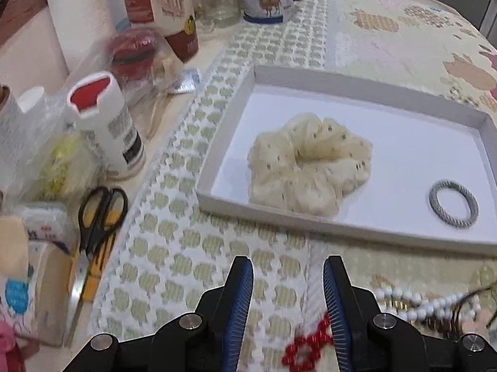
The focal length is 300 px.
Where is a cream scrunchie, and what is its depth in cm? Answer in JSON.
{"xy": [303, 166], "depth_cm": 27.1}
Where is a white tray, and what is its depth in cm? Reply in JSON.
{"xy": [425, 139], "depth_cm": 34.3}
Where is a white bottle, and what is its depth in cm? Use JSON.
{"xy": [95, 100], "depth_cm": 21.4}
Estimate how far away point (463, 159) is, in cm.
33.0
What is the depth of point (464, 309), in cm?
22.4
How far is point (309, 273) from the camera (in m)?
0.245
